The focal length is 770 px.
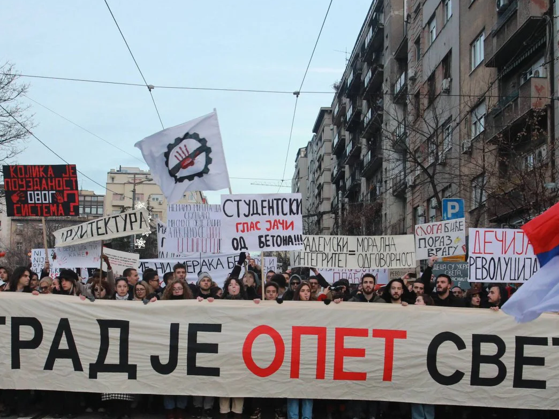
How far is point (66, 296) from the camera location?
33.9ft

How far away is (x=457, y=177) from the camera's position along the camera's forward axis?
32126 mm

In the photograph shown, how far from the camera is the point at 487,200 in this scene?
23.9 meters

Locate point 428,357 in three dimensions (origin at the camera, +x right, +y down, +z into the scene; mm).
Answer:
(1929, 1934, 9892)

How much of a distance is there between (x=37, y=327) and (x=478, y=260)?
7.27 metres

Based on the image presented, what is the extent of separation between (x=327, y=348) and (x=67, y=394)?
143 inches

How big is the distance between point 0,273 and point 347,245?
8.24m

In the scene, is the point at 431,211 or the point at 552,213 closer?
the point at 552,213

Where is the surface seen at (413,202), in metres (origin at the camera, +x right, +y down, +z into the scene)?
(7.29, -0.29, 42.38)

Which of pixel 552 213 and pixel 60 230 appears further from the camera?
pixel 60 230

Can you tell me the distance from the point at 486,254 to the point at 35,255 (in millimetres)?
12062

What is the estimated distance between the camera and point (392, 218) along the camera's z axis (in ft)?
170

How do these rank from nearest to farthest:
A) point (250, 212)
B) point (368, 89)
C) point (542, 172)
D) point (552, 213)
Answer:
point (552, 213) < point (250, 212) < point (542, 172) < point (368, 89)

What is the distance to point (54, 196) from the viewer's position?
19054 millimetres

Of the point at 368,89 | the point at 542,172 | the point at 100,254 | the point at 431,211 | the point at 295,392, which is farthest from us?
the point at 368,89

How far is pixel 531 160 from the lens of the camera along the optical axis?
25552 mm

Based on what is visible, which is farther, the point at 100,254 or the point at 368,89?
the point at 368,89

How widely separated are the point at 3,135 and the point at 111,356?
1870 cm

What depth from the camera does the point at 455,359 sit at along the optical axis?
32.5 feet

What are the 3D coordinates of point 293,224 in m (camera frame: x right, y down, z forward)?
(0.22, 0.26, 12.40)

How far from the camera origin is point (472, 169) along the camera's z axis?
1229 inches

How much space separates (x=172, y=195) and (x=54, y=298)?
346 centimetres

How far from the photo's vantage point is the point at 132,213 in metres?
15.1
